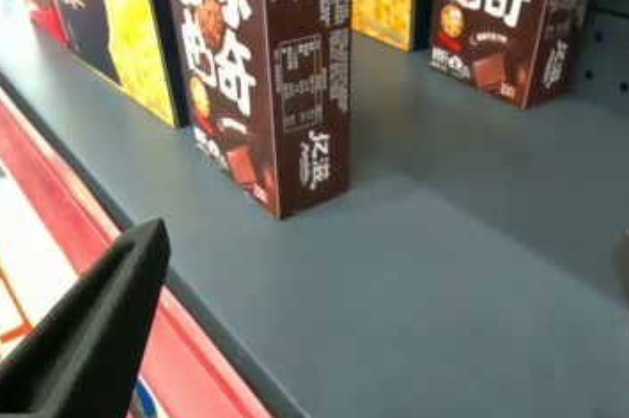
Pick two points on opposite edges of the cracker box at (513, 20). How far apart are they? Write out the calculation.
Physical size ≈ 10.1 cm
Edges: (437, 16), (580, 25)
Apparent size = √((580 - 437)² + (25 - 16)²) = 143 px
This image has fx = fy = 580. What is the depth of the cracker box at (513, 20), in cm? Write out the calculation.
Distance from the camera = focal length · physical size / apparent size = 580 · 10.1 / 143 = 41.0 cm
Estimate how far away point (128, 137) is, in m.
0.37
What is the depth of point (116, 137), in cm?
36.6
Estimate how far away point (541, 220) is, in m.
0.30
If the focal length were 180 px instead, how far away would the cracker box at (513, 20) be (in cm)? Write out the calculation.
Distance from the camera = focal length · physical size / apparent size = 180 · 10.1 / 143 = 12.7 cm
